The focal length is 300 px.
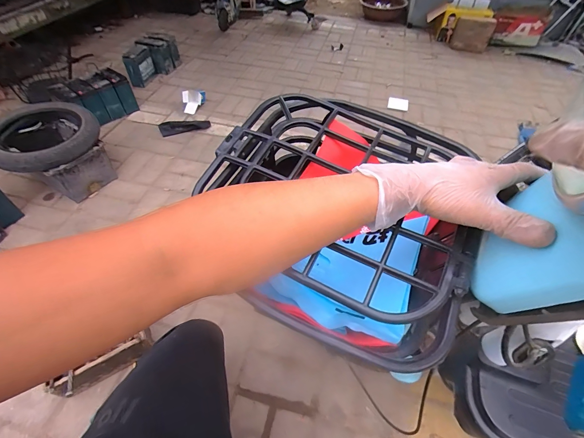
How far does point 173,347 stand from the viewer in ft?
1.941

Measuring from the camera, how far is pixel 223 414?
485 millimetres

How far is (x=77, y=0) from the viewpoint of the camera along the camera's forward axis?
1.706 m

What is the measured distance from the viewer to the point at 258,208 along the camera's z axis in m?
0.244

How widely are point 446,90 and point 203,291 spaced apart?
79.80 inches

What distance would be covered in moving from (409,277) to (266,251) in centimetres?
14.6

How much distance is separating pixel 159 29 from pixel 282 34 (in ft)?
2.944

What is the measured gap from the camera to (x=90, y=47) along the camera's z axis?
6.755 feet

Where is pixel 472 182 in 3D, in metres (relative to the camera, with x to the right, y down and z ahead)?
(0.159, -0.032, 0.265)

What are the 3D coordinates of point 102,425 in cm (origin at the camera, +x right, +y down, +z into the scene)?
(-28.9, 31.5, 45.8)

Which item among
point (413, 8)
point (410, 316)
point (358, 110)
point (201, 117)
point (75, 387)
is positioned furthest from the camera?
point (413, 8)

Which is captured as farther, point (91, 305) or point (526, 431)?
point (526, 431)

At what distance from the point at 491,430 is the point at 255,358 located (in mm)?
518

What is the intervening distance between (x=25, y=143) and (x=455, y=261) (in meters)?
1.519

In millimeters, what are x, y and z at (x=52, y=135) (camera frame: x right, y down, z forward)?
(-925, -322, 1161)

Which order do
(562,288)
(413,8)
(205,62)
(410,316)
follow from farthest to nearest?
(413,8) > (205,62) > (410,316) > (562,288)

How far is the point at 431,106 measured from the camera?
1.642 metres

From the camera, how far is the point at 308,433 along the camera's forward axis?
68.9cm

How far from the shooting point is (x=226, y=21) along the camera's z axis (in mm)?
2238

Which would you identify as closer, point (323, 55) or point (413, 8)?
point (323, 55)

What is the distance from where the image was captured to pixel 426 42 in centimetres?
222.4

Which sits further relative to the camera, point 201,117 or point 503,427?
point 201,117
